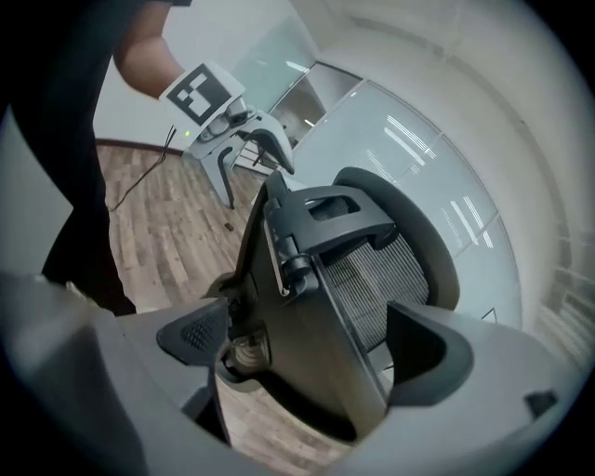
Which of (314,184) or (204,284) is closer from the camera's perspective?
(204,284)

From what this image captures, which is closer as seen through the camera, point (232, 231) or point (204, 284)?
point (204, 284)

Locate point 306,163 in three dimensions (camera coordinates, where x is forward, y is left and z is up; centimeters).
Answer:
(163.2, -8.6, 90.6)

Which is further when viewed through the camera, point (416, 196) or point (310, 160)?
point (310, 160)

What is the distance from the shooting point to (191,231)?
1.084 m

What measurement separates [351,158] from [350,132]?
1.080 ft

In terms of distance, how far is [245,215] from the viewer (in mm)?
1793

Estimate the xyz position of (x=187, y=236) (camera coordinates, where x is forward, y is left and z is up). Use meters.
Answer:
(1.032, 0.976, -0.007)

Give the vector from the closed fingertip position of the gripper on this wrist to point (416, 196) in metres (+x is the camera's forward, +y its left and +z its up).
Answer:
(1.067, -1.209, 0.457)

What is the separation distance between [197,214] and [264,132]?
1469mm

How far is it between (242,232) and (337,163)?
135.4 cm

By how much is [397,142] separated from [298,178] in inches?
48.00

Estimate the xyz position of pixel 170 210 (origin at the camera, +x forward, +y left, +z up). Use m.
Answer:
(1.029, 1.205, 0.236)

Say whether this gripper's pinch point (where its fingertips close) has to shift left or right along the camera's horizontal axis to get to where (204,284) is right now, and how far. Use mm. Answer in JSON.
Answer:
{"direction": "left", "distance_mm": 712}

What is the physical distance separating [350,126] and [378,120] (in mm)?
332

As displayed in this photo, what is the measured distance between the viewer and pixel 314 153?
156.6cm

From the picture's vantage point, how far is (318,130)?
1495mm

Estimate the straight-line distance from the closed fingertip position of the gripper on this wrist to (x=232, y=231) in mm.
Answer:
1538

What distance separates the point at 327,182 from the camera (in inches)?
61.48

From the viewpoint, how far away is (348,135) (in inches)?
53.76

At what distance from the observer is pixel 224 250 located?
1.234 meters

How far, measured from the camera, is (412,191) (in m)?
1.184

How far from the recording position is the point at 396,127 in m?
1.123
